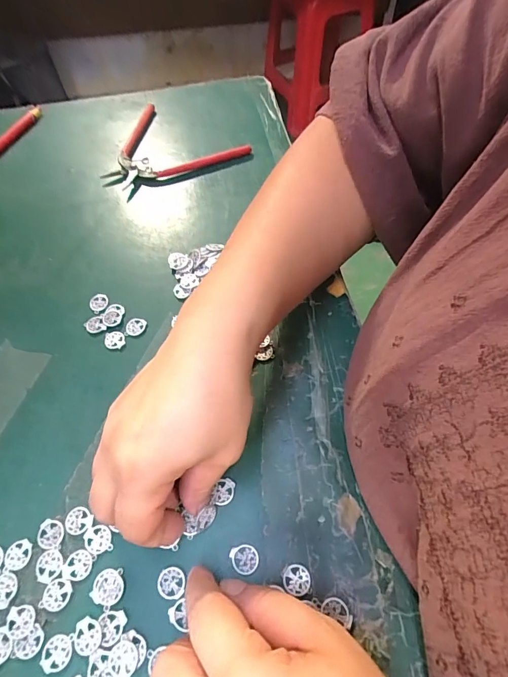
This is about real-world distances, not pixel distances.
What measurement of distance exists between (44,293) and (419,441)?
30.3cm

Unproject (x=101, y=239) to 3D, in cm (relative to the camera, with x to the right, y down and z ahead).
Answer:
(-13.9, -9.0, 35.0)

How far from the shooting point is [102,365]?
0.933ft

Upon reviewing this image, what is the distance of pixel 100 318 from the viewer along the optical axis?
30.3 centimetres

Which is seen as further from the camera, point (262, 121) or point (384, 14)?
point (384, 14)

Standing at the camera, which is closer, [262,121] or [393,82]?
[393,82]

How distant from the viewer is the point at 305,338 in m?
0.291

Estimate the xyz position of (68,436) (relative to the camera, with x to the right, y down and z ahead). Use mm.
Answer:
(-124, 65, 257)

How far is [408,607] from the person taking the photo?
0.203 m

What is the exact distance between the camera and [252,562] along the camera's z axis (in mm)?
215

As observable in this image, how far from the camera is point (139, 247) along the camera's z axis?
0.344 meters

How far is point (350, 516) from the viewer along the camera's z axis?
22.5 cm

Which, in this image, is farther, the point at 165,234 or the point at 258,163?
the point at 258,163

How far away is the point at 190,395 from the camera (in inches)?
6.99

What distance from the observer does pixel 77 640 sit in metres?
0.200

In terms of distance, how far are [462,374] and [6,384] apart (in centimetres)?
29.2

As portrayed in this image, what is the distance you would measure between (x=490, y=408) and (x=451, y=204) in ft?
0.349

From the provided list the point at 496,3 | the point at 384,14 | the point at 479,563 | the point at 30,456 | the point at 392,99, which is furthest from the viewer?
the point at 384,14

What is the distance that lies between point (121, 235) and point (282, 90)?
5.954 ft

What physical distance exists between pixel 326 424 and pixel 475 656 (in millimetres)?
132

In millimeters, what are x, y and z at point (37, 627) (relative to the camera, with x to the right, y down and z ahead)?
(-115, 154, 204)

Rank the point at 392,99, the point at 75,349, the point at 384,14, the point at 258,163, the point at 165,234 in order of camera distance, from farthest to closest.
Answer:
the point at 384,14
the point at 258,163
the point at 165,234
the point at 75,349
the point at 392,99

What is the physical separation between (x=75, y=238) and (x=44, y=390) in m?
0.151
